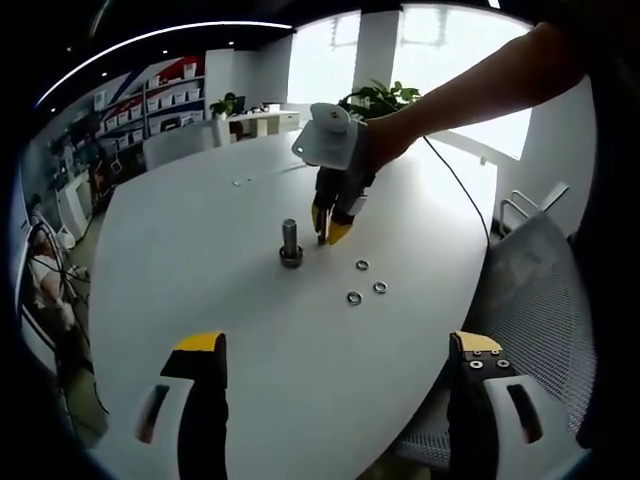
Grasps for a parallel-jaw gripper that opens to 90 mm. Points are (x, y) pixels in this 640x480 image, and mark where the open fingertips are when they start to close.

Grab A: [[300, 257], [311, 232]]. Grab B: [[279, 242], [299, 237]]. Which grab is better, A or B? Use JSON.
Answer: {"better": "B", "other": "slips"}

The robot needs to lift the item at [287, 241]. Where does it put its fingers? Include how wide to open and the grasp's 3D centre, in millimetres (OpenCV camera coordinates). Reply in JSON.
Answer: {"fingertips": [[268, 239], [311, 242]], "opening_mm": 62, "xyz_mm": [-59, -6, 291]}

